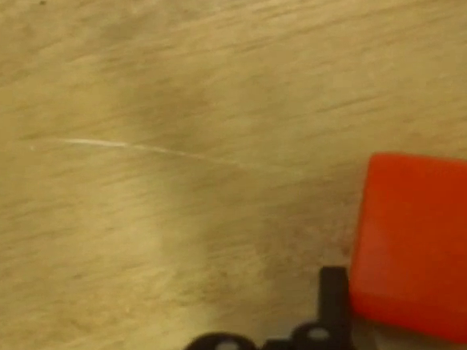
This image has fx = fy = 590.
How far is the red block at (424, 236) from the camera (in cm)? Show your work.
True size ≈ 4.2 cm
Opposite edges: (414, 331), (433, 156)
Apparent size = sqrt((433 - 414)^2 + (331 - 156)^2) = 176 px
Depth = focal length * true size / apparent size = 590 * 4.2 / 176 = 14.1 cm
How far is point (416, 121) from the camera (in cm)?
16.2
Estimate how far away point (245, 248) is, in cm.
17.2
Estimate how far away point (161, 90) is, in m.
0.163
